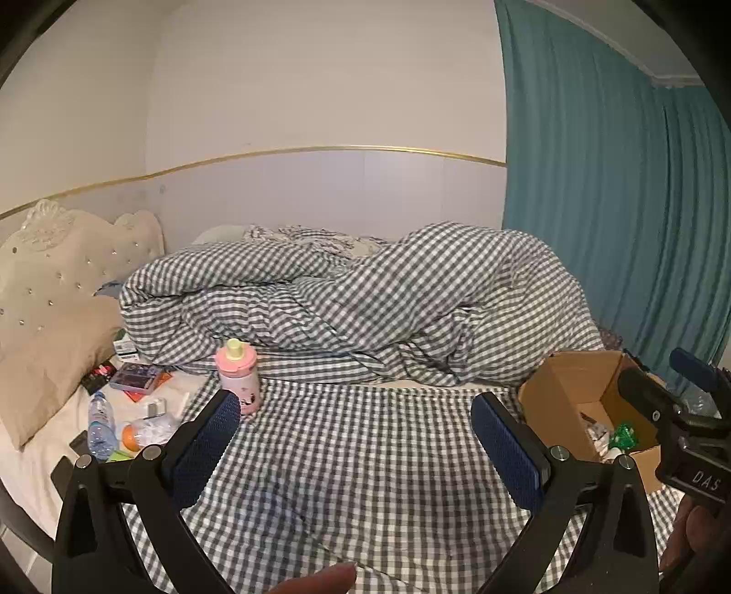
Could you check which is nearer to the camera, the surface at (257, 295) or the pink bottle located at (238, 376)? The pink bottle located at (238, 376).
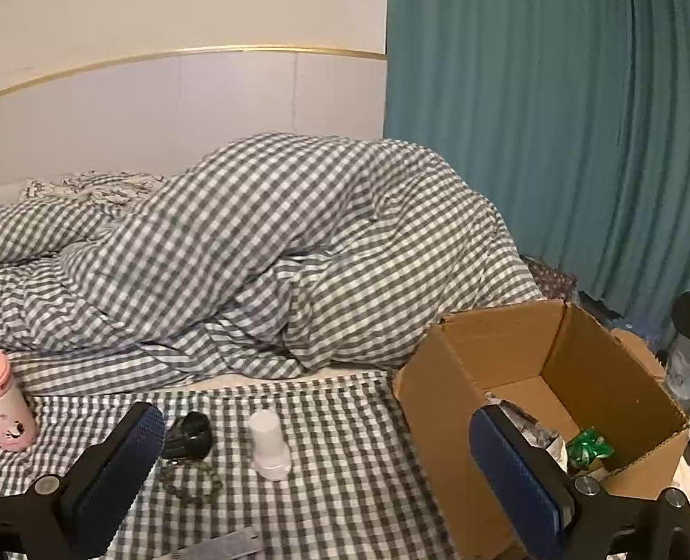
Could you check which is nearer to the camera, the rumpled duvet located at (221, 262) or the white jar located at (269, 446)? The white jar.
